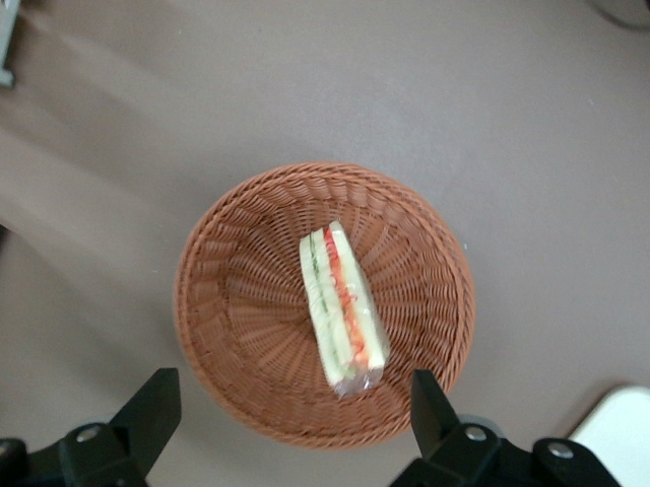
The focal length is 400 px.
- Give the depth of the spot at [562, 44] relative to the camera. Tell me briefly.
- Maybe 0.375 m.
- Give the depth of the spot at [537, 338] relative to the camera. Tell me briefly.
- Maybe 0.425 m.
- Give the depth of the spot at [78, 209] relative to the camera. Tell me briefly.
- Maybe 0.437 m.
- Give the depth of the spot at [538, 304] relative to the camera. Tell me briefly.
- Maybe 0.419 m.
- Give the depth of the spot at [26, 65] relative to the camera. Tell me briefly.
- Maybe 0.413 m.
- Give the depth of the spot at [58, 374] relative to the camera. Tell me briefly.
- Maybe 0.474 m.
